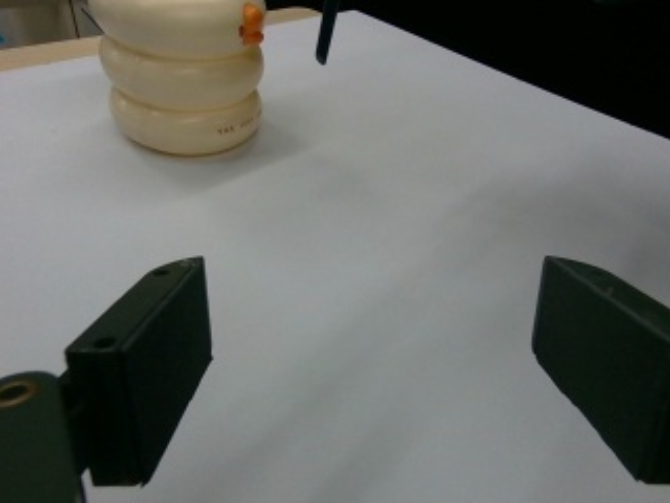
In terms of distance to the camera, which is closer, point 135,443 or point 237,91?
point 135,443

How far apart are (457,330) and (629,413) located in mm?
158

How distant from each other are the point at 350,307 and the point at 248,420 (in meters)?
0.08

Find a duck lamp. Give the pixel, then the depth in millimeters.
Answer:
(187, 86), 269 millimeters

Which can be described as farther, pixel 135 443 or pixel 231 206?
pixel 231 206

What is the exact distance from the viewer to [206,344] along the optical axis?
0.342 feet

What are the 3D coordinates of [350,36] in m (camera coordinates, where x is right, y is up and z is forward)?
(0.019, 0.258, 0.545)

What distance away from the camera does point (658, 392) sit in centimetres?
6.8

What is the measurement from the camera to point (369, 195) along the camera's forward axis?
1.013 ft

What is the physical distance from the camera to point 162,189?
28.0 centimetres

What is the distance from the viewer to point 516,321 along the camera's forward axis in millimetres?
243

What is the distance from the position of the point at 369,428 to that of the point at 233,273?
0.342 ft

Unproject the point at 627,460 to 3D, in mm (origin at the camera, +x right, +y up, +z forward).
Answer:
(49, -35, 75)

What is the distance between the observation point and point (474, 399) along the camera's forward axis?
0.20 m

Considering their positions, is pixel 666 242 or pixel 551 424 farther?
pixel 666 242

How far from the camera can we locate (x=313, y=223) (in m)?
0.28

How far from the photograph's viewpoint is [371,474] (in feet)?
0.56

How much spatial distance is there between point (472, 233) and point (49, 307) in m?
0.24
